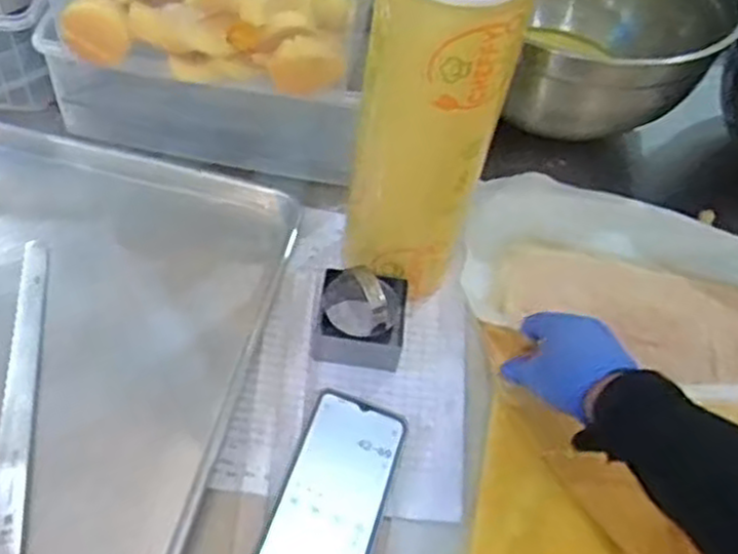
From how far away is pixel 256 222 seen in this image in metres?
0.71

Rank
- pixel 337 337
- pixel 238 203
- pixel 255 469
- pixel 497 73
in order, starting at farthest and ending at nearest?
pixel 238 203 → pixel 337 337 → pixel 255 469 → pixel 497 73

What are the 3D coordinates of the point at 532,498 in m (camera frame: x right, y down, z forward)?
(0.117, 0.160, 0.602)

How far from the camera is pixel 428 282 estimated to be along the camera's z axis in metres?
0.69

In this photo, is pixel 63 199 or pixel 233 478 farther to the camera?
pixel 63 199

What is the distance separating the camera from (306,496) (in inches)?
23.11

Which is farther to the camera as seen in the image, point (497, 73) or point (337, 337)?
point (337, 337)

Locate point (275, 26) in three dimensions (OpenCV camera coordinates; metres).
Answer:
(-0.076, -0.204, 0.624)

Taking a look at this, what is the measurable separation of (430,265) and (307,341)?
123 millimetres

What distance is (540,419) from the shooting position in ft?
2.09

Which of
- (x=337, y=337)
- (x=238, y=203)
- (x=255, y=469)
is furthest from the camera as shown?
(x=238, y=203)

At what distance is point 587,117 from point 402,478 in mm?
396

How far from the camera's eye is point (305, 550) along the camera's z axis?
56.5 cm

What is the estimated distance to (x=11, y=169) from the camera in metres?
0.73

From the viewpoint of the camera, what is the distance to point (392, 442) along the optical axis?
2.034ft

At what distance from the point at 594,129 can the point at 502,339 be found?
10.35 inches

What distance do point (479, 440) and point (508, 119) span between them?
0.35 meters

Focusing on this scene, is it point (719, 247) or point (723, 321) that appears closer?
point (723, 321)

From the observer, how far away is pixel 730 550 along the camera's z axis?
441 mm

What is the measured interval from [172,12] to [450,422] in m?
0.40

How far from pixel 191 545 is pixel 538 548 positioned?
244mm

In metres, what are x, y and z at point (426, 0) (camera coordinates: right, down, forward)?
(0.035, -0.172, 0.486)

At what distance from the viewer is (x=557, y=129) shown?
2.652 ft
